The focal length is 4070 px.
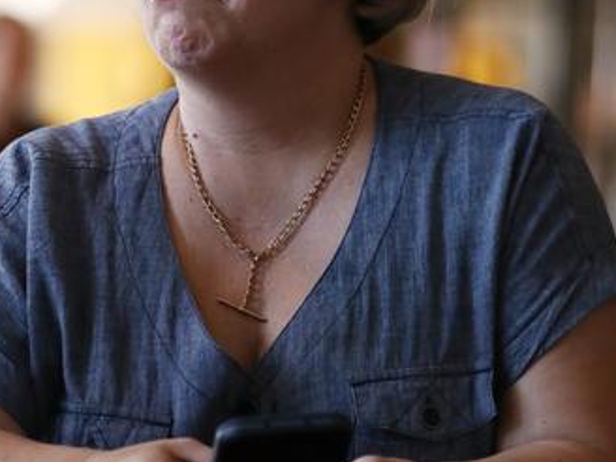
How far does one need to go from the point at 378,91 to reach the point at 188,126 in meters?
0.15

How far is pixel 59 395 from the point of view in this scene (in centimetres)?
295

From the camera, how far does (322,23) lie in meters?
3.10

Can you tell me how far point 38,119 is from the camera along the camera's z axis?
9.87 metres

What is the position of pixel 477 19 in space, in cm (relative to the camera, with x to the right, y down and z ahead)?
(110, -137, 2634)

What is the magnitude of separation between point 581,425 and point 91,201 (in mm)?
432

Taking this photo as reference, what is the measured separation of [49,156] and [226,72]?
6.0 inches

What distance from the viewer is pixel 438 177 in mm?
2948

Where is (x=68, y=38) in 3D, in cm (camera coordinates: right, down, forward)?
(-218, -175, 3693)

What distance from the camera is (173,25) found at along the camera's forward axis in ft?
9.65

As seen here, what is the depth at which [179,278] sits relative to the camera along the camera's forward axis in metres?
2.93

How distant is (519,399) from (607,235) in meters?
0.16

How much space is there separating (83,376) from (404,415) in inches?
9.6

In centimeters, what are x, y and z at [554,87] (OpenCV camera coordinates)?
(118, -69, 1952)

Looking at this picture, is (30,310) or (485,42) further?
(485,42)

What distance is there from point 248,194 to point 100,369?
212 millimetres

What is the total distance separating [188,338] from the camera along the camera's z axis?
113 inches

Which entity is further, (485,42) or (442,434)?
(485,42)

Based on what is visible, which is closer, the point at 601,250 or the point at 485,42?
the point at 601,250

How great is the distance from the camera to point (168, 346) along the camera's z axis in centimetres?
288

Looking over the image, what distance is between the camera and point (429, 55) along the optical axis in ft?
35.6
